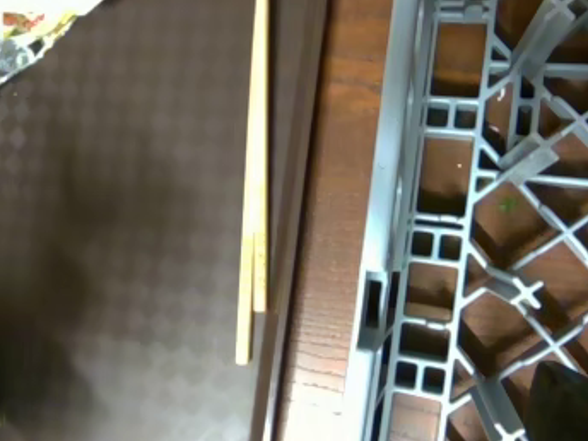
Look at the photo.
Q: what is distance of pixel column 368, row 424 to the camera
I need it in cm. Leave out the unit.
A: 22.5
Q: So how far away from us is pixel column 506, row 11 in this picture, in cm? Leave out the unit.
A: 29.5
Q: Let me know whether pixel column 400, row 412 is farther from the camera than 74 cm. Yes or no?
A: no
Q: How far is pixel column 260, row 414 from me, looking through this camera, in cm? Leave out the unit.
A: 31.8
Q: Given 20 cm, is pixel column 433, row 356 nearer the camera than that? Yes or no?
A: no
